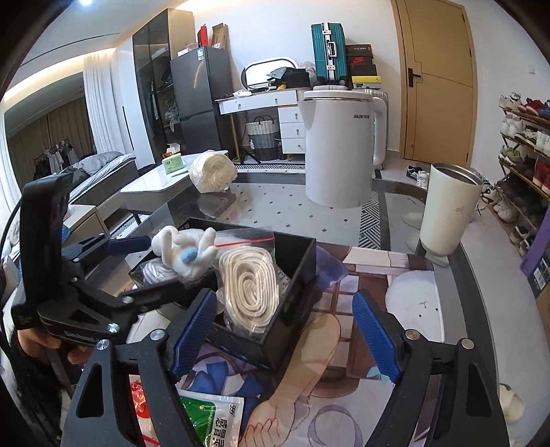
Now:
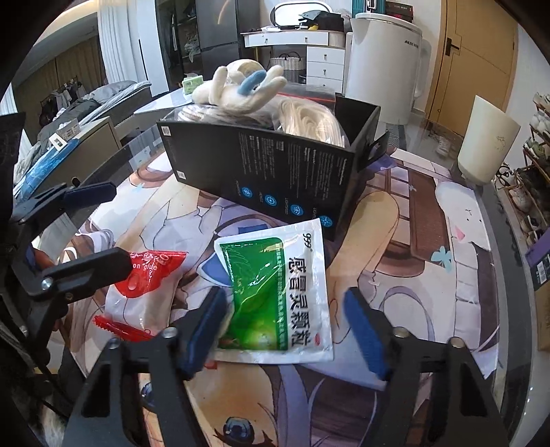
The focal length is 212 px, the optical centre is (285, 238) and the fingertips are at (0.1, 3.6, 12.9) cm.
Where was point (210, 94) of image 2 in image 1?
[162, 257]
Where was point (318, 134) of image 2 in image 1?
[254, 291]
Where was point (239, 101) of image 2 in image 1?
[184, 272]
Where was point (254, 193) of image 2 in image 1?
[212, 341]
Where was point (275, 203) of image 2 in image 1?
[227, 350]
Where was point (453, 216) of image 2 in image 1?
[403, 317]
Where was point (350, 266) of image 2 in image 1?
[290, 394]
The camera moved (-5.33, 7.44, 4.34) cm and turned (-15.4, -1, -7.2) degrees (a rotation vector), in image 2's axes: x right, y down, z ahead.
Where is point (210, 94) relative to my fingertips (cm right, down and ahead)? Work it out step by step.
In image 1: (162, 257)
Lens distortion: too large to triangulate
Depth ≈ 13.9 cm
Right of the camera ≈ -6.3 cm
Down from the camera ≈ -12.2 cm
From the fingertips = (right, down, depth) - fingertips = (-6.3, -12.2, 13.9) - (0.1, 3.6, 12.9) = (-6.4, -15.8, 1.0) cm
Between the fingers? no
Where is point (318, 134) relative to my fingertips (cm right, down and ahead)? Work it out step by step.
In image 1: (254, 291)
Lens distortion: too large to triangulate
Depth ≈ 14.5 cm
Right of the camera ≈ 2.5 cm
Down from the camera ≈ -7.9 cm
From the fingertips = (right, down, depth) - fingertips = (2.5, -7.9, 14.5) - (0.1, 3.6, 12.9) = (2.4, -11.5, 1.6) cm
Between the fingers? no
